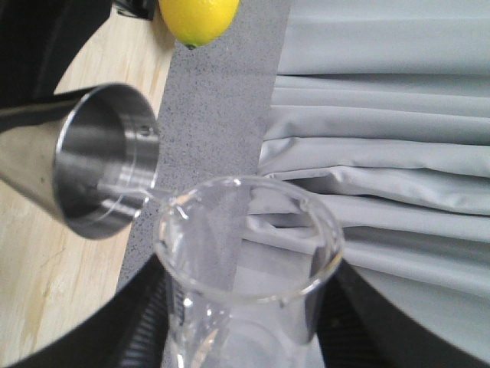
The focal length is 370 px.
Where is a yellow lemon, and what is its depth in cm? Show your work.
Pixel: (197, 19)
Edges: (165, 24), (230, 24)
Span in the image = 230 - 165 = 65 px
Physical span ≈ 5.1 cm
Depth = focal length × physical span / span in the image = 370 × 5.1 / 65 = 29.0 cm
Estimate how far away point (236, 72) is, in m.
0.50
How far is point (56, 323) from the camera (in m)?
0.26
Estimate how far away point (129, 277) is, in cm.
35.9
